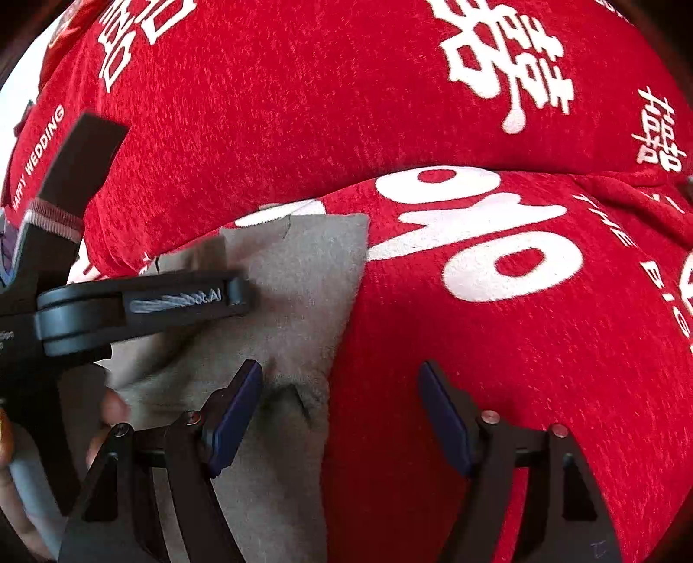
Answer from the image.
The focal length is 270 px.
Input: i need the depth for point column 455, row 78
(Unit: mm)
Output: 166 millimeters
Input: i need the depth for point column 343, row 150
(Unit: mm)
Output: 237 millimeters
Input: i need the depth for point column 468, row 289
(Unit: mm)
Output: 153 millimeters
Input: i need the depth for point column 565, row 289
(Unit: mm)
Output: 127 millimeters
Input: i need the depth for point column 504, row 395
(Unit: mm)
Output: 104 millimeters
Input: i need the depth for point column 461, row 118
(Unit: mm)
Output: 196 millimeters
